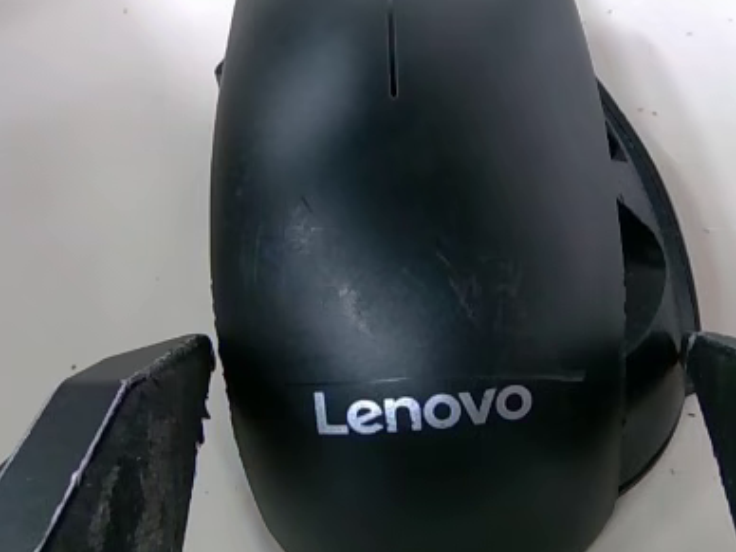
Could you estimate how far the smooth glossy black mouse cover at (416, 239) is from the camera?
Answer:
Approximately 3.8 in.
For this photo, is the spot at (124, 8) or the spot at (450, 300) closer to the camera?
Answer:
The spot at (450, 300).
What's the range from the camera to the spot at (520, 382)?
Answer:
Approximately 3.5 in.
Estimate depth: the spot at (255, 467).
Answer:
Approximately 4.0 in.
